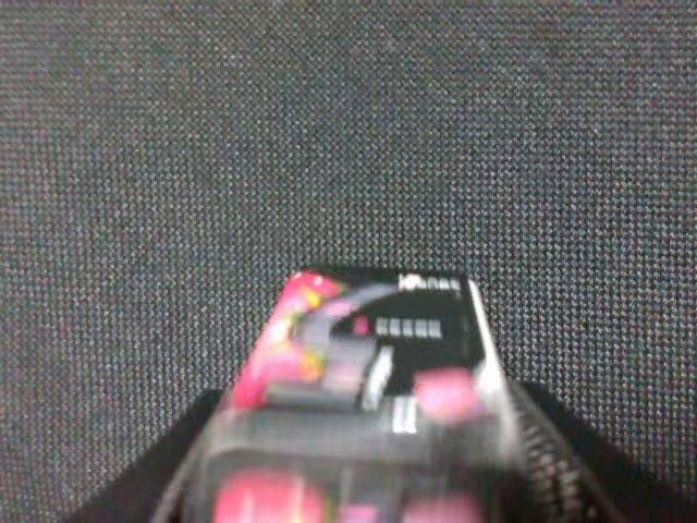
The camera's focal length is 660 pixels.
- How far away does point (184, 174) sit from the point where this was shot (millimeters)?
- ~160 millimeters
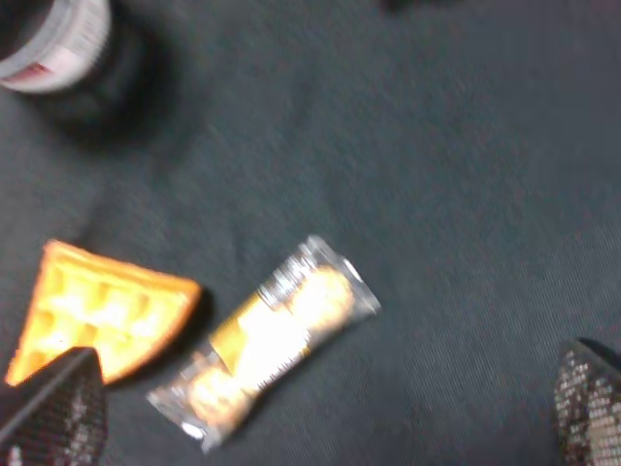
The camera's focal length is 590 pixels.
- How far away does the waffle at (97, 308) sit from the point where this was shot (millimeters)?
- ~321 millimeters
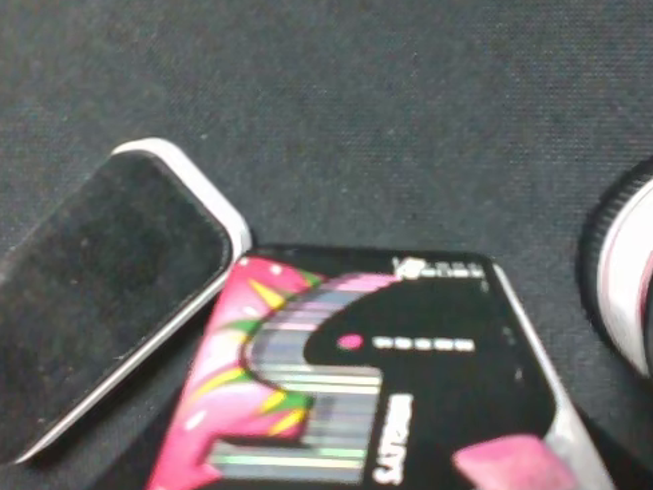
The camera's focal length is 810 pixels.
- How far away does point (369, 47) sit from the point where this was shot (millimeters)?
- ~286 millimeters
